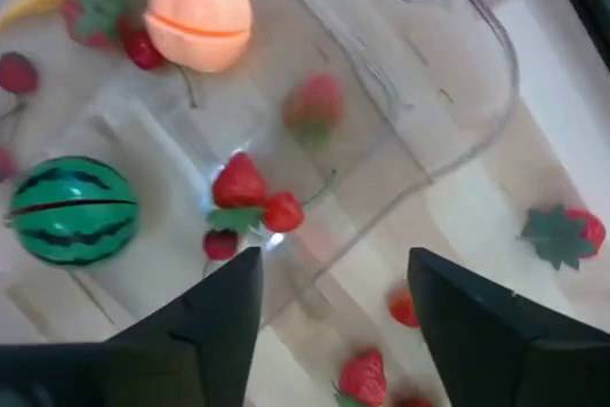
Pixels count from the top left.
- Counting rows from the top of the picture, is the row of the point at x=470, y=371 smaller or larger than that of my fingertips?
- The row number is larger for the point at x=470, y=371.
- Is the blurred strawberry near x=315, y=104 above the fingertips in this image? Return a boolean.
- True.
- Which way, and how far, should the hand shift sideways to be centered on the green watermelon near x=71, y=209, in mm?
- Estimate: 128 mm left.
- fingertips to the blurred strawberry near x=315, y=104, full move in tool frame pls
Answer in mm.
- It's 7 mm left, 30 mm up and 143 mm forward.
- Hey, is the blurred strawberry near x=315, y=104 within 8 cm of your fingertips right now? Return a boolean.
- false
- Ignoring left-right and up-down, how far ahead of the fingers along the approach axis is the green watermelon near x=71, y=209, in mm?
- About 73 mm.
